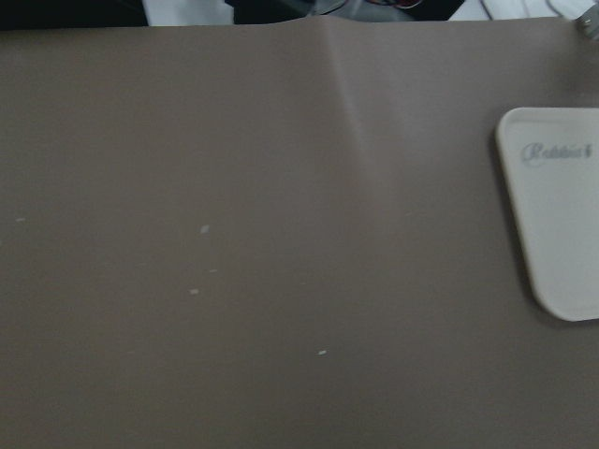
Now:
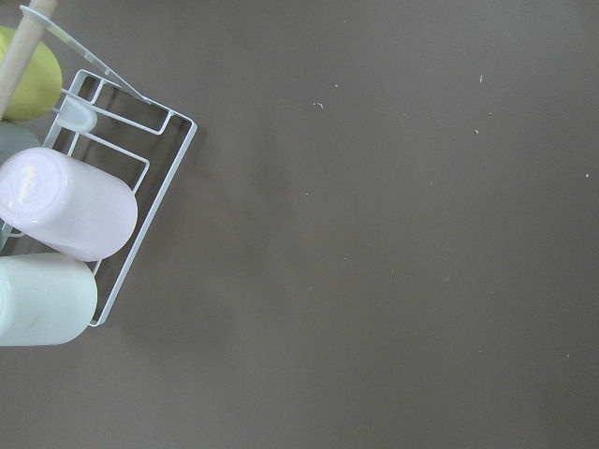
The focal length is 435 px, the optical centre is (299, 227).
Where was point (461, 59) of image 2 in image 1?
[195, 201]
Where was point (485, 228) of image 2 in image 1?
[197, 411]
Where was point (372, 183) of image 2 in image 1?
[58, 345]
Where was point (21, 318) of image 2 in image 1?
out of view
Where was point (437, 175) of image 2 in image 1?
[146, 339]
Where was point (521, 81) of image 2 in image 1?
[261, 233]
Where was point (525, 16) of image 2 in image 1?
[273, 162]
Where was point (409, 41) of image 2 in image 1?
[136, 174]
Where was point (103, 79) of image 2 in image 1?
out of view
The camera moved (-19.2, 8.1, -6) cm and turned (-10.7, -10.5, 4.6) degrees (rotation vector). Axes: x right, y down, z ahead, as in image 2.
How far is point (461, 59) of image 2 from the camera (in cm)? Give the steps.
In image 1: (195, 201)
Lens distortion: small
Corrected for the turn = (195, 201) rotated by (10.7, 10.5, -4.6) degrees = (270, 125)
Parallax in x = 270 − 461 = -191 px
Pixels from centre = 270 − 299 = -29 px
Depth = (focal length × move right − pixels from centre × move ahead) ÷ parallax = (435 × (-19.2) − (-29) × (-6)) ÷ (-191) = (-8352 − 174) ÷ (-191) = -8526 ÷ (-191) = 44.6 cm
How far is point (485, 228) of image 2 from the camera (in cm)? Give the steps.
In image 1: (197, 411)
Lens distortion: small
Corrected for the turn = (197, 411) rotated by (10.7, 10.5, -4.6) degrees = (293, 322)
Parallax in x = 293 − 485 = -192 px
Pixels from centre = 293 − 299 = -6 px
Depth = (focal length × move right − pixels from centre × move ahead) ÷ parallax = (435 × (-19.2) − (-6) × (-6)) ÷ (-192) = (-8352 − 36) ÷ (-192) = -8388 ÷ (-192) = 43.7 cm
